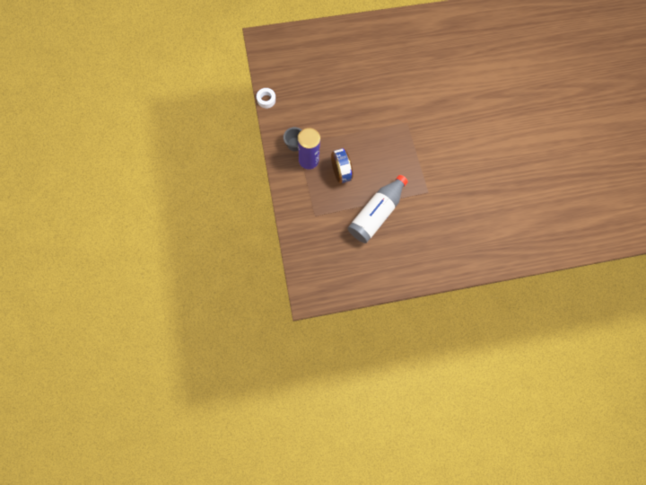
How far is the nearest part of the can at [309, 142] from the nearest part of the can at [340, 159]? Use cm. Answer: 3.0 cm
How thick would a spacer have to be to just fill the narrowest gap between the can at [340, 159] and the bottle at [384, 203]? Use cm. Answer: 7.0 cm
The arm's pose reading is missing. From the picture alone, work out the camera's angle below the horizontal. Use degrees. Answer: 75 deg
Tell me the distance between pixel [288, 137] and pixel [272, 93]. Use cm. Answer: 13.9 cm
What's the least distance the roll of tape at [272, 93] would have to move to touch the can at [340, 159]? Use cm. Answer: 22.8 cm
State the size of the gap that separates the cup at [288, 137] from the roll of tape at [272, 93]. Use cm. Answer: 10.5 cm
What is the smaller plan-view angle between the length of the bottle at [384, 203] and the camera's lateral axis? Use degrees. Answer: 51 deg
